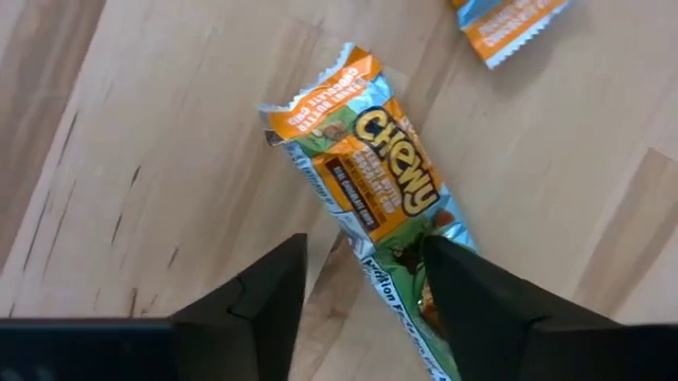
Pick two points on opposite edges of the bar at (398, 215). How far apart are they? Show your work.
Physical size ≈ 3.2 cm
Endpoints: (354, 246), (443, 185)
Apparent size = √((443 - 354)² + (246 - 185)²) = 108 px
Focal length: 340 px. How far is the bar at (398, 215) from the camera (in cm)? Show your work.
Distance from the camera = focal length · physical size / apparent size = 340 · 3.2 / 108 = 10.1 cm
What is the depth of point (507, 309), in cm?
6.5
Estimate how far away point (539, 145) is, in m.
0.121
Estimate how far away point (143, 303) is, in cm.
11.0
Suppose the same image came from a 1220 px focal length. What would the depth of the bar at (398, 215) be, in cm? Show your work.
Distance from the camera = focal length · physical size / apparent size = 1220 · 3.2 / 108 = 36.1 cm
